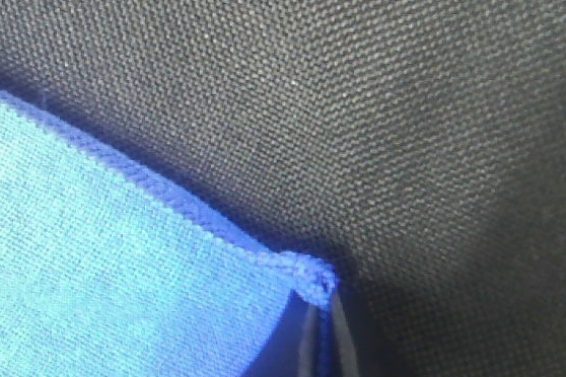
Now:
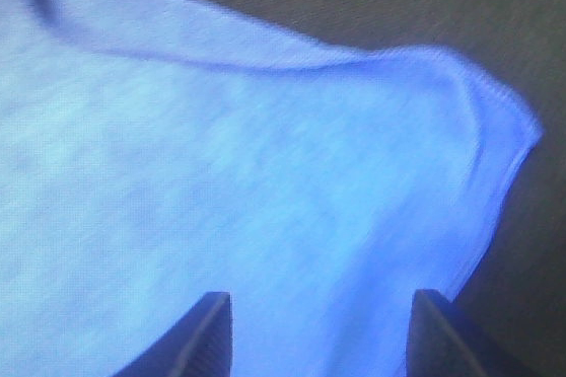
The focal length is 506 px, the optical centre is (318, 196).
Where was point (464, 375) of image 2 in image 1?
on the gripper
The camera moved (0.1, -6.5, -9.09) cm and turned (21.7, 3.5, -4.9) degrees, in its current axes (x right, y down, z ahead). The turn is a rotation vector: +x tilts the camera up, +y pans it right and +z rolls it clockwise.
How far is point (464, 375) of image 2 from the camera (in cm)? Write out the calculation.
Match in image 1: it moves with the camera, so can't triangulate
Estimated depth ≈ 9.0 cm
